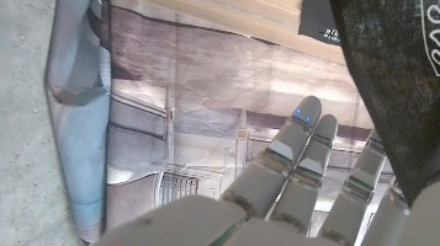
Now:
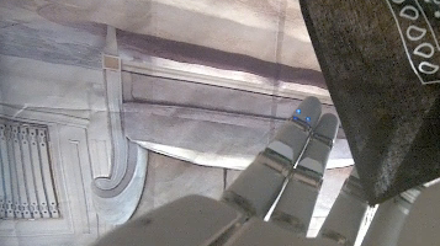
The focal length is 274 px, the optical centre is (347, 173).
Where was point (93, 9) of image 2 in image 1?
[234, 99]
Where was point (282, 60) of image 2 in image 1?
[357, 124]
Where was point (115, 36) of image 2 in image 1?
[245, 116]
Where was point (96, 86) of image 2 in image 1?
[230, 150]
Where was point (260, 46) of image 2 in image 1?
[342, 115]
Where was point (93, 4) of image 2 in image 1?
[234, 96]
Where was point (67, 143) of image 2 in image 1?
[208, 190]
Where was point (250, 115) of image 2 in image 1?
[332, 167]
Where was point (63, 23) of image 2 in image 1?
[216, 110]
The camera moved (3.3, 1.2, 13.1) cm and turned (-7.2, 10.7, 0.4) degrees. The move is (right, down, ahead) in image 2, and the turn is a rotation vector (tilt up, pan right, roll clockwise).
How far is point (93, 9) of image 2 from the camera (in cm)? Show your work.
Match in image 1: (234, 99)
Lens distortion: small, but non-square pixels can throw off triangulation
Depth ≈ 48.7 cm
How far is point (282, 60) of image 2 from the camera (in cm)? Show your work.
Match in image 1: (357, 124)
Lens distortion: small, but non-square pixels can throw off triangulation
Depth ≈ 63.2 cm
